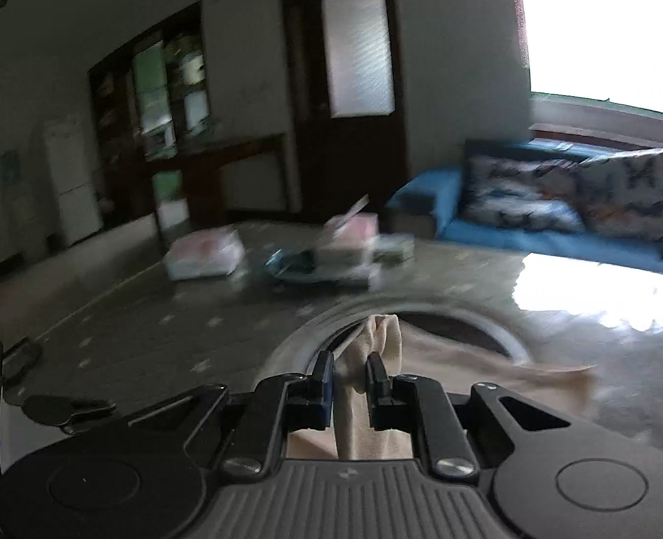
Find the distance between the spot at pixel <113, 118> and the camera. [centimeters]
roughly 342.0 cm

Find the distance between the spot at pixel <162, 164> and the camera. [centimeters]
roughly 246.1 cm

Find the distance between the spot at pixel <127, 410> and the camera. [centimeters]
roughly 34.1 cm

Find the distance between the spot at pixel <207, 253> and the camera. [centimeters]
roughly 62.0 cm

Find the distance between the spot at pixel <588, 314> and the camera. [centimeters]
roughly 40.0 cm

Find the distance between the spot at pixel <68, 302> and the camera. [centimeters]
roughly 213.9 cm

